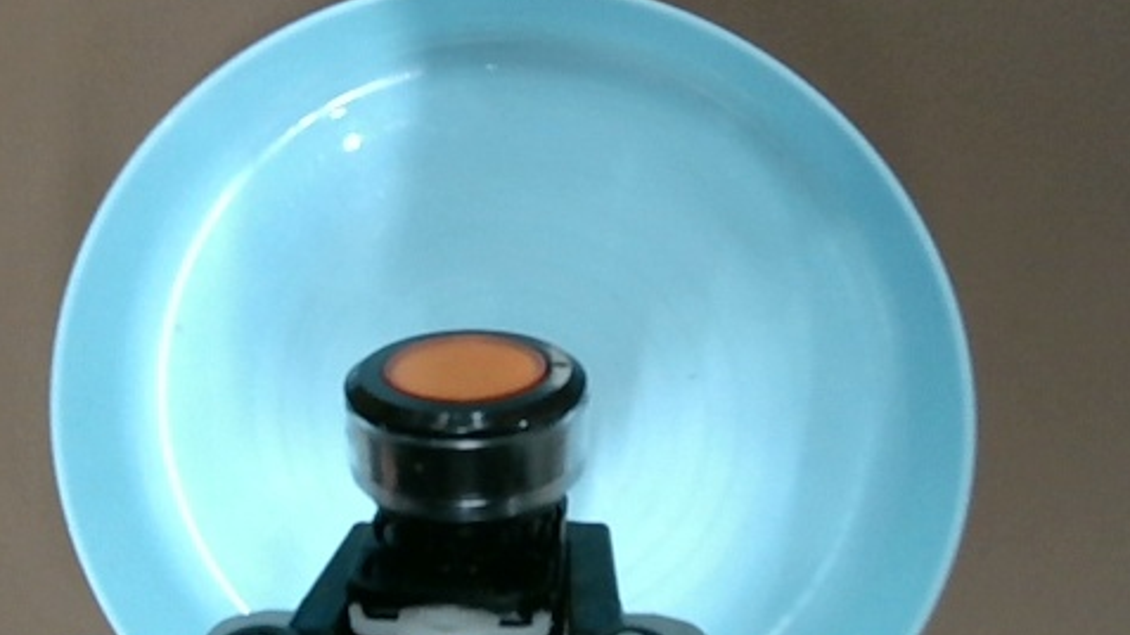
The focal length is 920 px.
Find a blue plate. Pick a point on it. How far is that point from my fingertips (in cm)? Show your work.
Where the fingertips would meet: at (473, 606), depth ≈ 16.4 cm
Blue plate: at (557, 159), depth ≈ 18.6 cm
Ahead = object depth − fingertip depth = 18.6 − 16.4 = 2.2 cm
Right of the fingertips ≈ 1.6 cm
Down from the fingertips ≈ -8.2 cm
Total distance = √(ahead² + right² + down²) = √(2.2² + 1.6² + (-8.2)²) = 8.6 cm
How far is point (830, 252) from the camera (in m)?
0.18
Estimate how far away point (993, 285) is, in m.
0.19
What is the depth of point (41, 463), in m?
0.21
